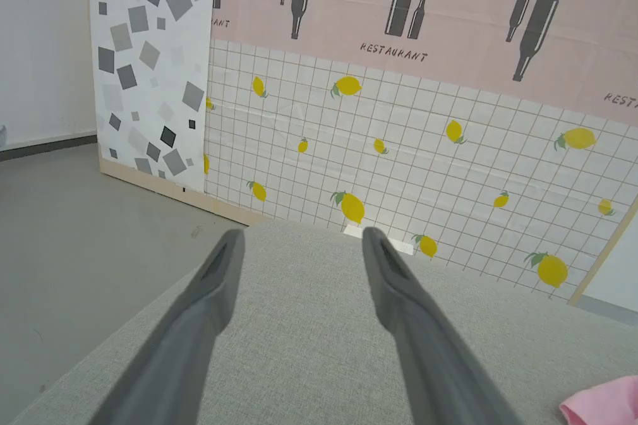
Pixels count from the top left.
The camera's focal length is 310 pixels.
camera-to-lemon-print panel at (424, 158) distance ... 87.4cm
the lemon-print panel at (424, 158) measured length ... 123.9cm
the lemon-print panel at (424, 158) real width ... 47.2cm
